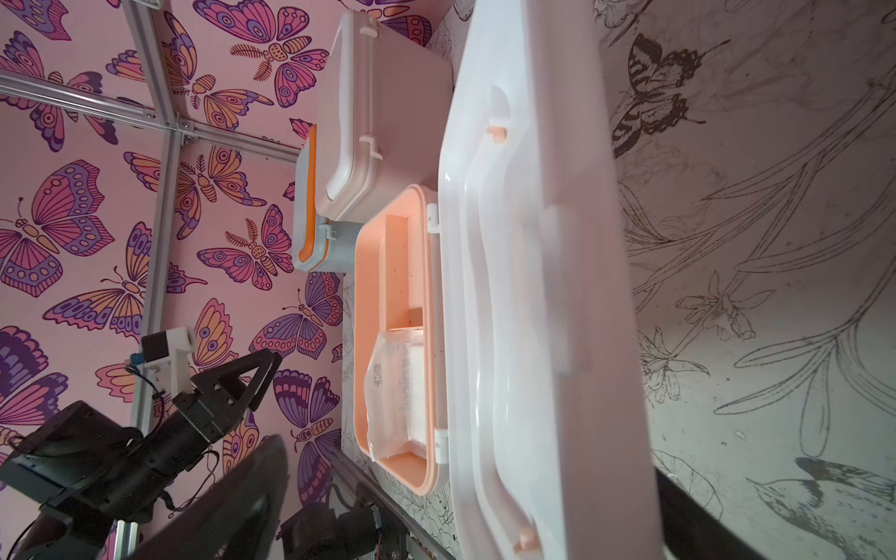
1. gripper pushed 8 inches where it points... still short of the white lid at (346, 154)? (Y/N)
Y
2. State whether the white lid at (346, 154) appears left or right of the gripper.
That's left.
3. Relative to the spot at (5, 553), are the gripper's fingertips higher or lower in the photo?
In the photo, the gripper's fingertips appear higher than the spot at (5, 553).
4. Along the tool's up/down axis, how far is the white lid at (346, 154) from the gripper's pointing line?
A correction of 1.7 inches up.
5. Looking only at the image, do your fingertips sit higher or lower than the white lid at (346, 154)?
The fingertips are lower in the image.
